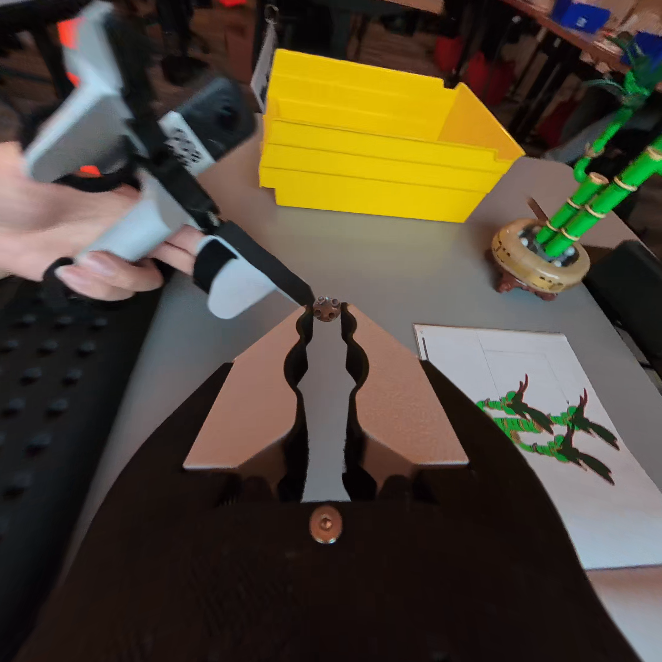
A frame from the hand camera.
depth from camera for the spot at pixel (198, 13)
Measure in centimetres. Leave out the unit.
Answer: 297.6
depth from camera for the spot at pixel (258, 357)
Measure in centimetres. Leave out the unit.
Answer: 9.7
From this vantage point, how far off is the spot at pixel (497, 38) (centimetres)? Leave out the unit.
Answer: 266.5
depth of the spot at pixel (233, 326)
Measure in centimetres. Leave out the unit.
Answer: 25.2
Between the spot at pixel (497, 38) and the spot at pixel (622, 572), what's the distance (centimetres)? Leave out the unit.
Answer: 411.3
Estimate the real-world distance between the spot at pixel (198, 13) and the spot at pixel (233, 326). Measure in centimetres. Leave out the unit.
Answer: 455.2
